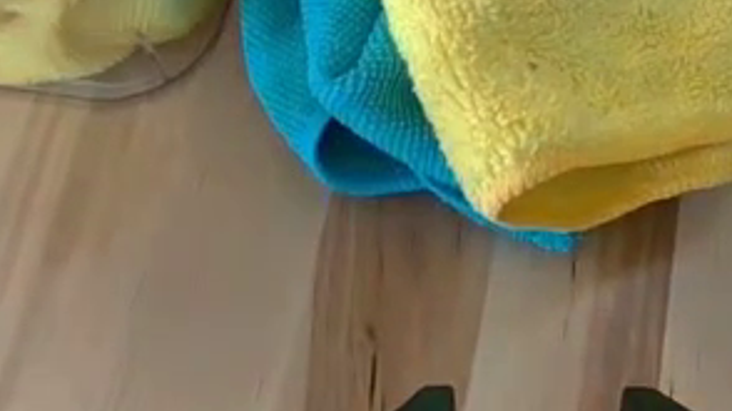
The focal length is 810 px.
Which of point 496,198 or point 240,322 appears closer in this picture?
point 496,198

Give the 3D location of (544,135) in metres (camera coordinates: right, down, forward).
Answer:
(0.034, -0.013, 0.152)

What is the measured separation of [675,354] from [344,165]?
0.092 metres

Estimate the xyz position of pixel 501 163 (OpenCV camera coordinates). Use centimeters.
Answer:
(2.6, -0.8, 15.1)

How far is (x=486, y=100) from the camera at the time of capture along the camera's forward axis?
0.155m

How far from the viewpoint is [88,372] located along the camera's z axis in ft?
0.665

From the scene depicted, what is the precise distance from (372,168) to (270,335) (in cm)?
4.8

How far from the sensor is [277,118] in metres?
0.209

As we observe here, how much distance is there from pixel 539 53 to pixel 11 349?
0.478 feet

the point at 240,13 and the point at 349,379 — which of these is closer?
the point at 349,379

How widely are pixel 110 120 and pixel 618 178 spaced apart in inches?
5.43

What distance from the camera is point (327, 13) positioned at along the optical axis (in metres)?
0.191

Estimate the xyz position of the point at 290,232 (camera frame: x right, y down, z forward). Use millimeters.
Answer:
(-19, 7, 210)

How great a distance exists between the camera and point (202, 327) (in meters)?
0.203

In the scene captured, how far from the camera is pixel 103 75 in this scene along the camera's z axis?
0.237 m

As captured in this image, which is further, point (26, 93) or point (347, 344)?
point (26, 93)

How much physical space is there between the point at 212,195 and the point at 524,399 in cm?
9.6

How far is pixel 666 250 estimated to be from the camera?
19.3 centimetres

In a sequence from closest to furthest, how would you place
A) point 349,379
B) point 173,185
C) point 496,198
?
point 496,198
point 349,379
point 173,185

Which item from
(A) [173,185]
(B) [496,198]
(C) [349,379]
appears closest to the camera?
(B) [496,198]

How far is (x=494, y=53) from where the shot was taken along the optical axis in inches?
6.34

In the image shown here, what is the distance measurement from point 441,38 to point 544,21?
2.3 centimetres

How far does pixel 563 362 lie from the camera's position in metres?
0.186
